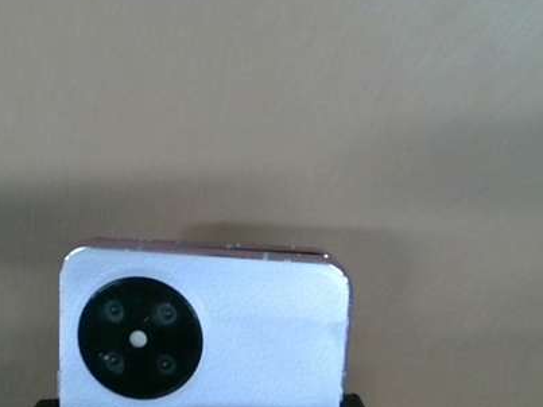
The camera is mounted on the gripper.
Question: Estimate how far point 113,72 lies from the phone at 204,395 in the physical scene. In mm, please.
Answer: 107 millimetres.

Question: Estimate how far point 473,192 lies from point 115,92 in the physical scene. In mm, please.
Answer: 123 millimetres.

Question: Estimate how far point 488,260 lies from point 334,390 in the physical scene. In mm, please.
Answer: 82 millimetres.

Question: Estimate how far point 233,181 lies from point 407,68 in the physical scene. In mm, please.
Answer: 66 millimetres.

Question: Find the depth of point 334,390. In mm, please.
Answer: 128 millimetres.

Question: Distance of the phone at 204,395 from the lens (mm)?
Answer: 126 millimetres.

